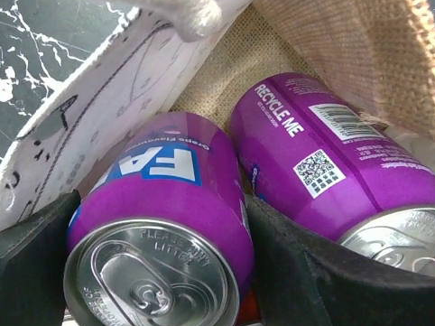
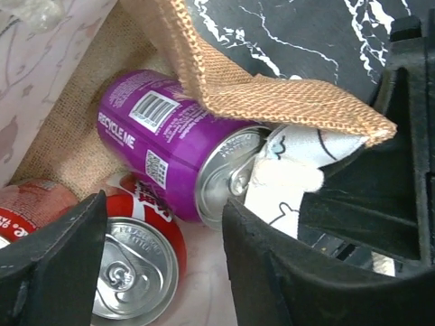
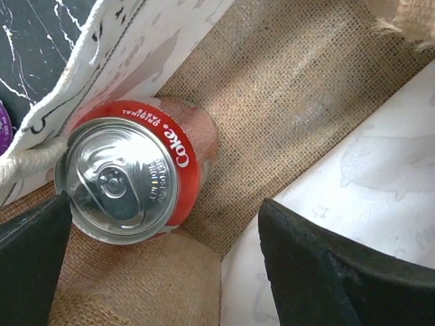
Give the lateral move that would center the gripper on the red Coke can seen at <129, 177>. Left 1.3 cm.
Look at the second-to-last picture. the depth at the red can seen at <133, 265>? 15.8 cm.
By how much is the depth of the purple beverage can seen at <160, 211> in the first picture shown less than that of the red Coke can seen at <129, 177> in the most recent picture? 4.0 cm.
